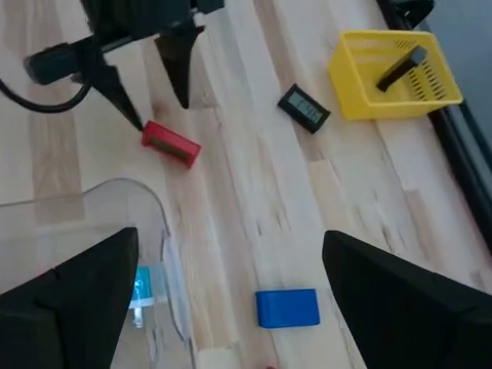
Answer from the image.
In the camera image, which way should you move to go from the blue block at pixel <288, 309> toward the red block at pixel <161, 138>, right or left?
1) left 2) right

1)

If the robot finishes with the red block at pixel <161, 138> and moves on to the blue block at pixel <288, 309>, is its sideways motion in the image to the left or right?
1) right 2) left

1)

